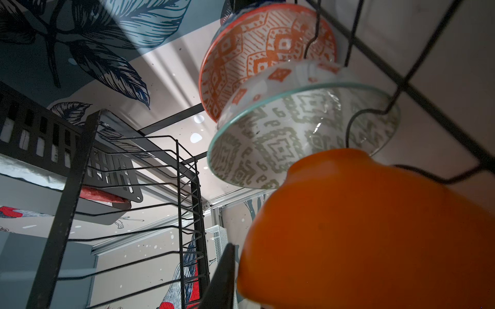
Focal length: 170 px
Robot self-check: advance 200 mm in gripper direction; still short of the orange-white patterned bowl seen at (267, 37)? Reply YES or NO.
NO

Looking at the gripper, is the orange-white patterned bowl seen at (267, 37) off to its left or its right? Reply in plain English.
Going by the photo, right.

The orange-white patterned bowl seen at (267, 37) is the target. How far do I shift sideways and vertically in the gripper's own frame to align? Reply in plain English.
Move 19 mm to the right and 102 mm up.

